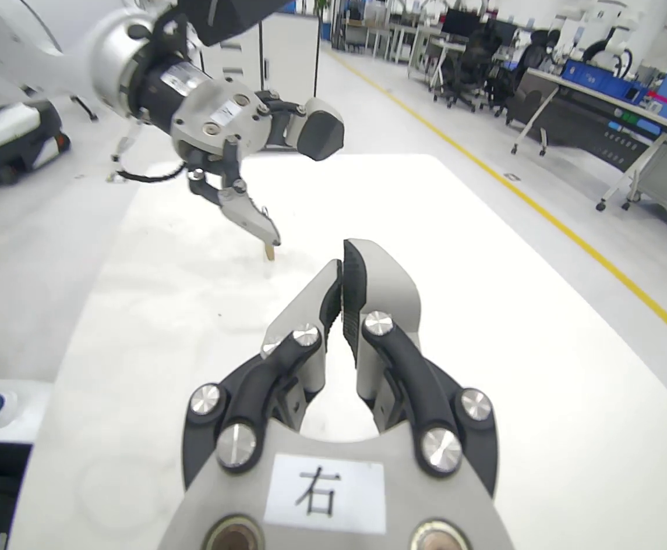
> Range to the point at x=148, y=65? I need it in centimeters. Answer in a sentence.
From the lens, the point at x=148, y=65 is about 17.5 cm away.
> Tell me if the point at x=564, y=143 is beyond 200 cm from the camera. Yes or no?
Yes.
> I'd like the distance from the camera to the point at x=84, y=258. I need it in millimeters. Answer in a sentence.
The point at x=84, y=258 appears at a camera distance of 1172 mm.
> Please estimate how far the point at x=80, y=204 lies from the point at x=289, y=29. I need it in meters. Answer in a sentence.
A straight line from the point at x=80, y=204 to the point at x=289, y=29 would be 1.664 m long.
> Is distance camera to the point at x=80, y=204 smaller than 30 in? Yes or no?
No.
